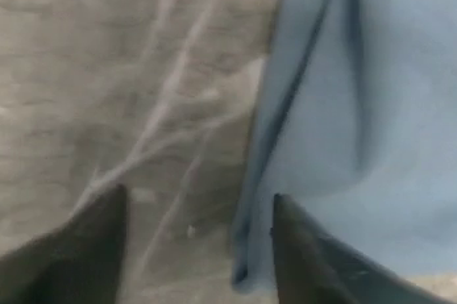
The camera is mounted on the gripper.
Input: State the lateral offset of the blue cloth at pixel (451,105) with respect to the gripper tips.
Output: 96mm to the right
Input: The blue cloth: still ahead of the fingertips after they advance 30mm in the direction they face?
Output: yes
